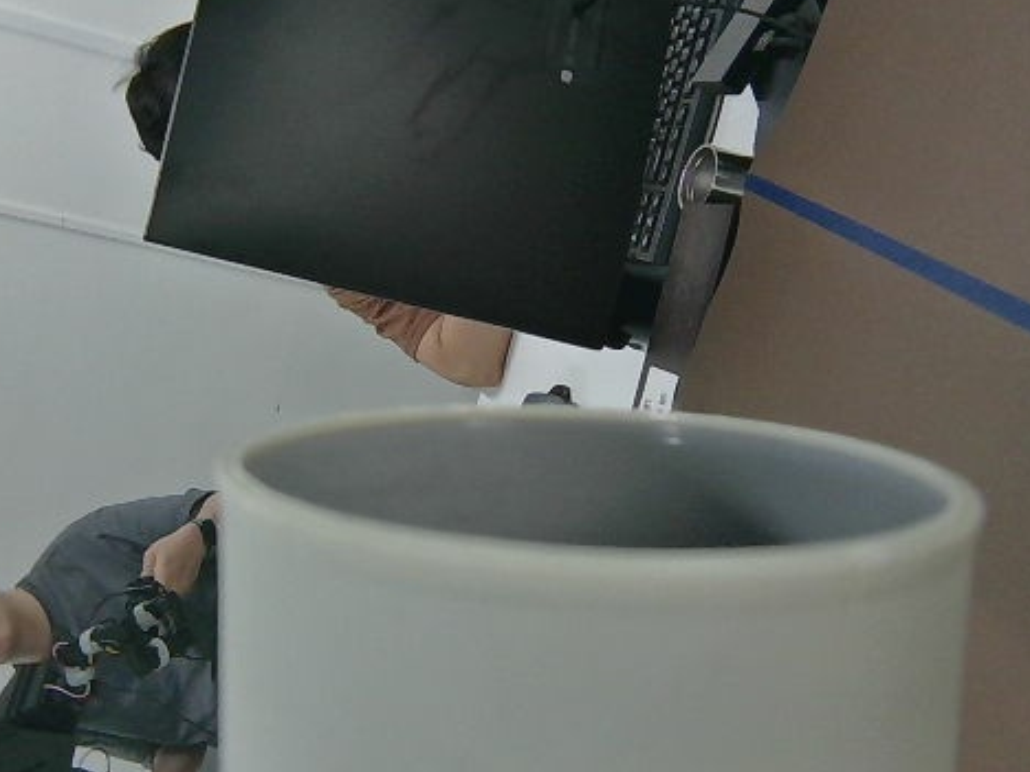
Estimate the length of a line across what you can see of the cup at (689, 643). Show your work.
True span ≈ 9.1 cm
Opposite edges: (225, 643), (962, 643)
Span in the image = 962 - 225 = 737 px
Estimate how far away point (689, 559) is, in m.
0.10
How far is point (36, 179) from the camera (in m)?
2.35
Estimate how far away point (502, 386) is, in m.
1.32
